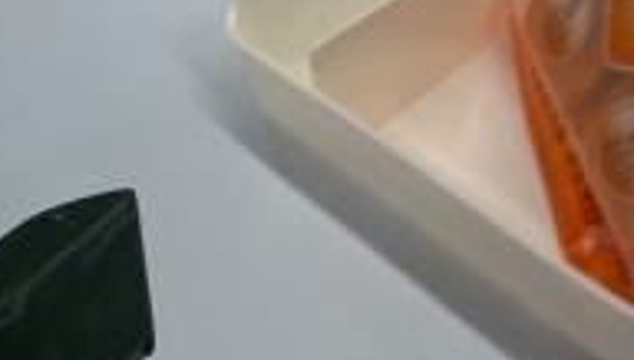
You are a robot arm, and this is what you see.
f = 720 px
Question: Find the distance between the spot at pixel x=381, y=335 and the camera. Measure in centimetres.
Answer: roughly 27cm

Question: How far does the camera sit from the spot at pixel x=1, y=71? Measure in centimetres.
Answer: roughly 40cm

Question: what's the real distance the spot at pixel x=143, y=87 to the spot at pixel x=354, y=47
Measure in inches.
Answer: roughly 5in

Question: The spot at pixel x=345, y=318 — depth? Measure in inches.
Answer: roughly 11in

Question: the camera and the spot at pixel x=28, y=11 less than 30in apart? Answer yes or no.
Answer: yes

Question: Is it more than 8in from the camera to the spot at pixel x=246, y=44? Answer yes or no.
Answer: yes

